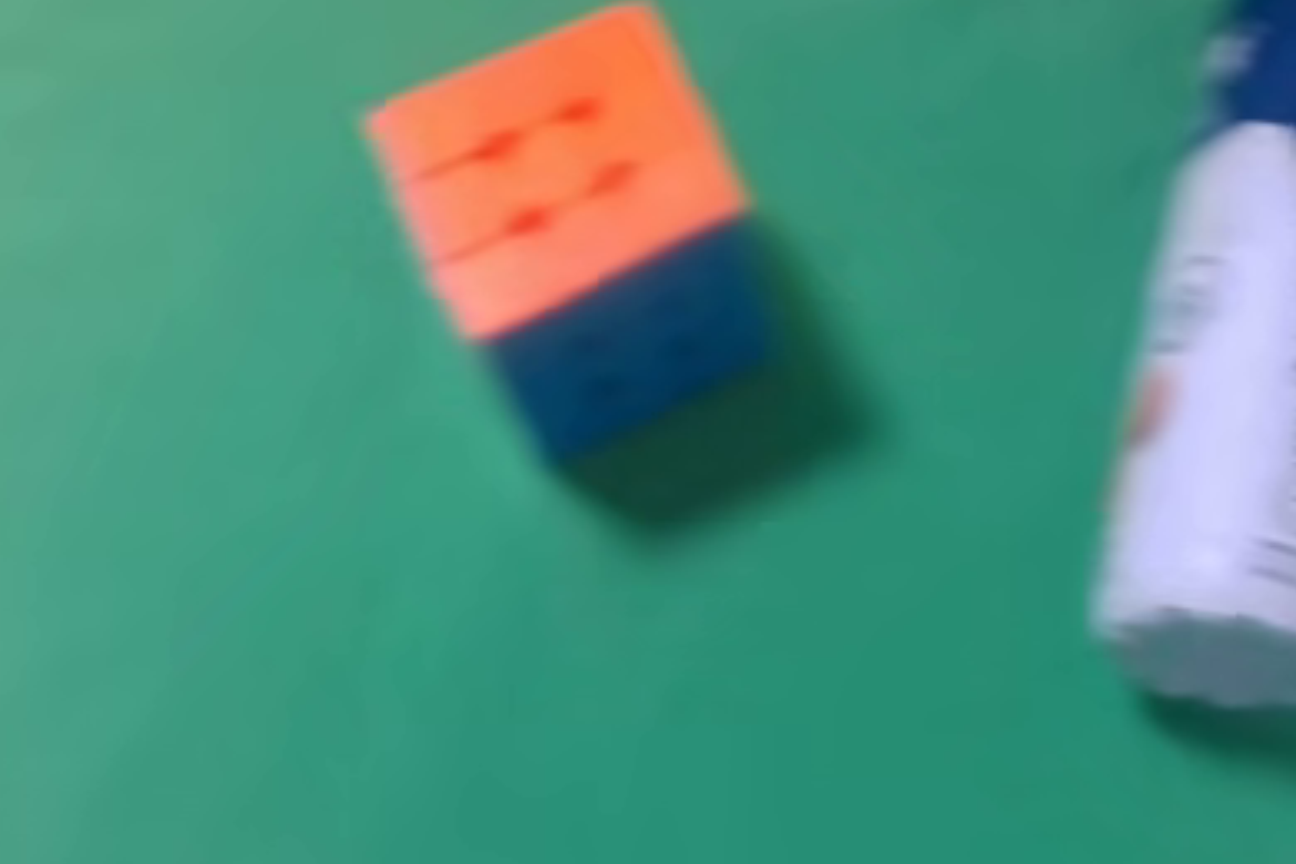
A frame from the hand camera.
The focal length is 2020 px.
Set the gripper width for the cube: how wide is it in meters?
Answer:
0.058 metres
